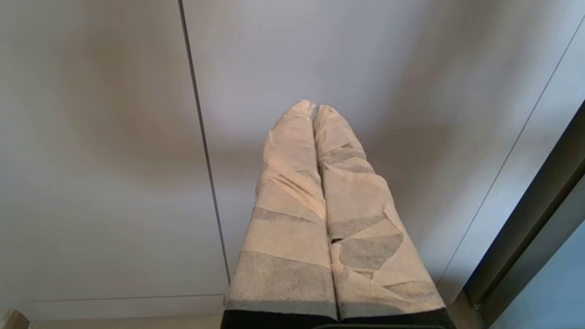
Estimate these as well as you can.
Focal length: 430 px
<question>Looking at this photo, what's the depth of the spot at pixel column 450, row 159? Roughly is fine.</question>
<answer>about 66 centimeters</answer>
<question>What's the distance from my viewpoint to the cabinet doors at column 53, row 99? Roughly is fine.</question>
<answer>about 50 centimeters</answer>
<question>How far is the spot at pixel column 484, row 53 from where the picture was taken? Roughly is fine.</question>
<answer>about 52 centimeters</answer>
<question>Who's closer to the camera, the spot at pixel column 407, row 150 or the spot at pixel column 214, row 1?</question>
<answer>the spot at pixel column 214, row 1</answer>
<question>What's the depth to the spot at pixel column 195, row 259? Roughly is fine.</question>
<answer>about 82 centimeters</answer>
<question>Calculate the distance from the cabinet doors at column 53, row 99 to the spot at pixel column 450, row 159. Roughly is fine.</question>
<answer>about 56 centimeters</answer>
